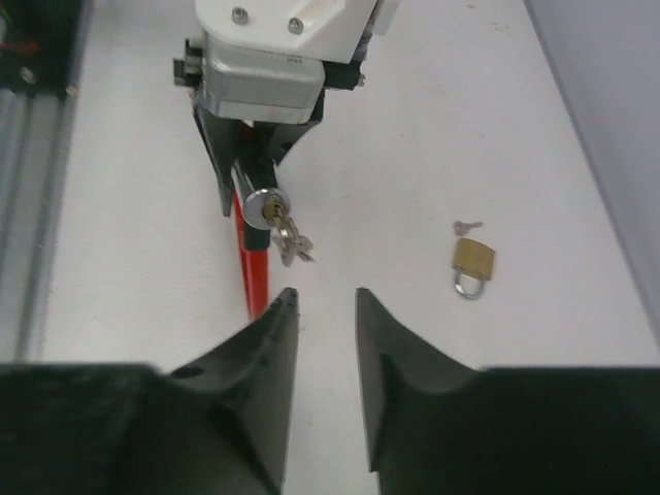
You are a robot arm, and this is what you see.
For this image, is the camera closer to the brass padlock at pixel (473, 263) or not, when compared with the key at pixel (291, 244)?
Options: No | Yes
No

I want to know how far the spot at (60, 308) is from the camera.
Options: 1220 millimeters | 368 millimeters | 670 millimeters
368 millimeters

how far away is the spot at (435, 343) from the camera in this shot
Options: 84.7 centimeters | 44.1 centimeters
44.1 centimeters

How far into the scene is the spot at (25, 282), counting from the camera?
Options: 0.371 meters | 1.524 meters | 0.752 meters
0.371 meters

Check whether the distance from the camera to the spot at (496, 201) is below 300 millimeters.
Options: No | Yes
No

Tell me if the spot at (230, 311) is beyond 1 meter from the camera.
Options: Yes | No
No

